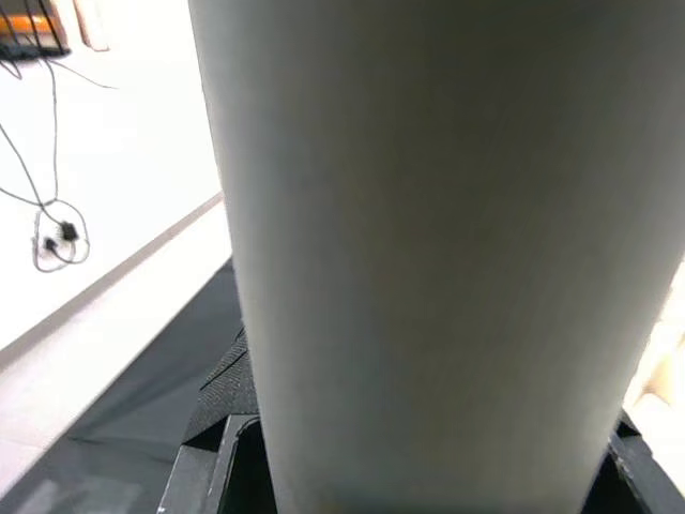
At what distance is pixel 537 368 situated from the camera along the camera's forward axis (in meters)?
0.05

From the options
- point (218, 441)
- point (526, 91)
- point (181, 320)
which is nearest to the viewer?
point (526, 91)

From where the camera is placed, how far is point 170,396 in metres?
0.32

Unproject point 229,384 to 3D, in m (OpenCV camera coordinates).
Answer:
(-0.020, 0.023, 0.073)

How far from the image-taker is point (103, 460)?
268mm

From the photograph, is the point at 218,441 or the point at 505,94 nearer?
the point at 505,94

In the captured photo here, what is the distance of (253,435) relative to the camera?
6.6cm

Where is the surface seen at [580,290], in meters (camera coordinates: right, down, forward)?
(0.025, 0.004, 0.045)

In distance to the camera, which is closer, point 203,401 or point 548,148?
point 548,148

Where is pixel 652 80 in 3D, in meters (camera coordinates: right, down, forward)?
(0.027, -0.015, 0.038)

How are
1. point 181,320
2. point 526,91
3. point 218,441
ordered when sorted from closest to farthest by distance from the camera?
point 526,91
point 218,441
point 181,320

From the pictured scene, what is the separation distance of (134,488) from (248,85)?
287 mm

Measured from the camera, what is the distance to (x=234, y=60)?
0.04 meters

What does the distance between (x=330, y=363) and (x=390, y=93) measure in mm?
31

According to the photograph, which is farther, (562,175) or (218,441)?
(218,441)

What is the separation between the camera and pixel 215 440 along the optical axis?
0.212ft

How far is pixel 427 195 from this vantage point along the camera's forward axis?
41mm

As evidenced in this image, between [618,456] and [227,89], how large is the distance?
0.238 ft

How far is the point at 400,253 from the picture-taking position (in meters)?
0.04

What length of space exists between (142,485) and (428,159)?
292mm

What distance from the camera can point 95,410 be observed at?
0.30 metres

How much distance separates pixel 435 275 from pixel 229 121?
27mm
